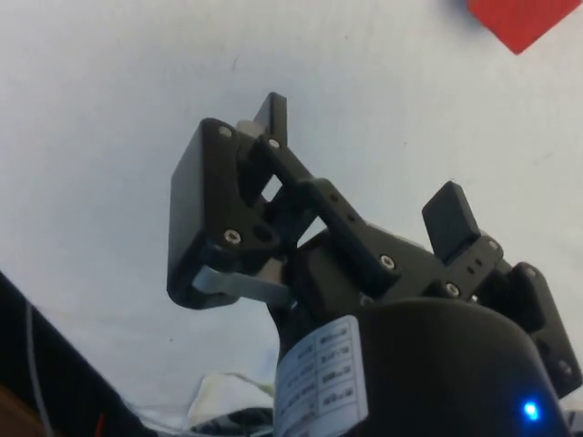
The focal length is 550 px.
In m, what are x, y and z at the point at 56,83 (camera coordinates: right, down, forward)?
(-0.177, -0.109, 0.419)

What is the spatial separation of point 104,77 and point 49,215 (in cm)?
17.0

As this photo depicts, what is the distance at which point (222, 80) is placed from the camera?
41.4cm

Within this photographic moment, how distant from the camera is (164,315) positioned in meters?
0.640

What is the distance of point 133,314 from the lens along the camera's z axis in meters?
0.639

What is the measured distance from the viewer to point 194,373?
2.404 ft

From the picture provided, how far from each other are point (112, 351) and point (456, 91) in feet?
1.690

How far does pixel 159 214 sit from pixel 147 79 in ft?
0.472

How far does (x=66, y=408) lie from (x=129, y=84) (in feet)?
2.660

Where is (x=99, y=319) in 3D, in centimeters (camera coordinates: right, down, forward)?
(-22.4, 10.5, 64.6)

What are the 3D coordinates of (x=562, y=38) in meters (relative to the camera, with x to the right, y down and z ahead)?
(0.188, -0.132, 0.390)

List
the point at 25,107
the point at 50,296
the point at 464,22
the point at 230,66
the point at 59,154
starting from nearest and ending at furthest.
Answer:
the point at 464,22, the point at 230,66, the point at 25,107, the point at 59,154, the point at 50,296

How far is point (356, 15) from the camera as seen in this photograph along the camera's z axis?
0.377 metres

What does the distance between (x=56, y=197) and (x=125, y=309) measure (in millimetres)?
175

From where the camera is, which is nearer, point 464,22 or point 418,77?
point 464,22

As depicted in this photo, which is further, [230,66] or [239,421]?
[239,421]

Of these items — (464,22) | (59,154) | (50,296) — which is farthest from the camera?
(50,296)

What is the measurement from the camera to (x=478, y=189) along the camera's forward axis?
0.494 metres

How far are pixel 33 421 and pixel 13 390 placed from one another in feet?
0.219

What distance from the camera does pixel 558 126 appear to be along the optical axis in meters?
0.444

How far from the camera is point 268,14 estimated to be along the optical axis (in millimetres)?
377

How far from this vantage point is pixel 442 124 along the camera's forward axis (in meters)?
0.442
